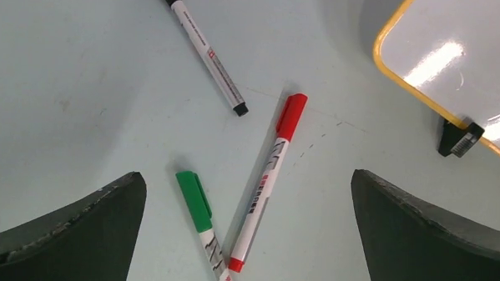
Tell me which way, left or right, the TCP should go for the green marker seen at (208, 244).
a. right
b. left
b

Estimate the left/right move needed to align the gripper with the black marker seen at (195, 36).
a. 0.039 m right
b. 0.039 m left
b

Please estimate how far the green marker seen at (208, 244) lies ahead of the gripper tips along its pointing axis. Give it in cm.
1.4 cm

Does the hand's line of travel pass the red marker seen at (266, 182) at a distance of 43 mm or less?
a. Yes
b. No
b

